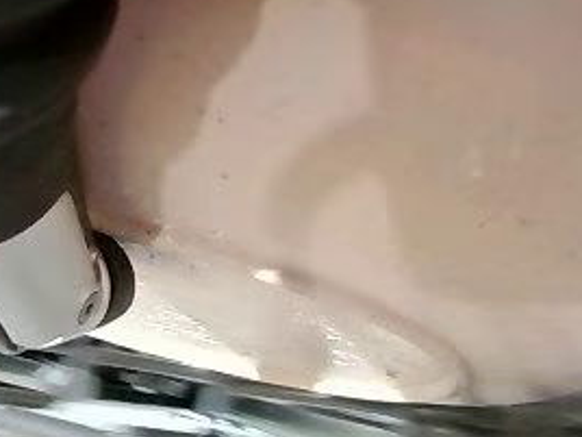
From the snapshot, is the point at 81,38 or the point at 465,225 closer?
the point at 81,38

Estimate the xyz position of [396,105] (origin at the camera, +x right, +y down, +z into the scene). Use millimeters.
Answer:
(18, -19, 121)

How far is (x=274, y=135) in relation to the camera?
0.123 metres

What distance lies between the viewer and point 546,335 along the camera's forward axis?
149 mm

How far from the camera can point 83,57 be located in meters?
0.075

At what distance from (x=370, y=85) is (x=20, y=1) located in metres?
0.068

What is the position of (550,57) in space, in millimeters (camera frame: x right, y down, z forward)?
(35, -22, 100)

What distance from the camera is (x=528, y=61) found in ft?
0.328

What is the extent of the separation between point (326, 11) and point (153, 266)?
6.0 centimetres

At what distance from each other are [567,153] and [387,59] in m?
0.032

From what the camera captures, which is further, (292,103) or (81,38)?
(292,103)

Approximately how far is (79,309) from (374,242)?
0.058 metres

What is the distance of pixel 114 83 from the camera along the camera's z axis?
11.8 centimetres

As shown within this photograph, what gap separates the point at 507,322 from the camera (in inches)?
5.70

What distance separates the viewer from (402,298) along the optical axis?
138 millimetres

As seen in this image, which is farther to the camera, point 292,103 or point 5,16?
point 292,103

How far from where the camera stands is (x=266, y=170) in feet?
0.415
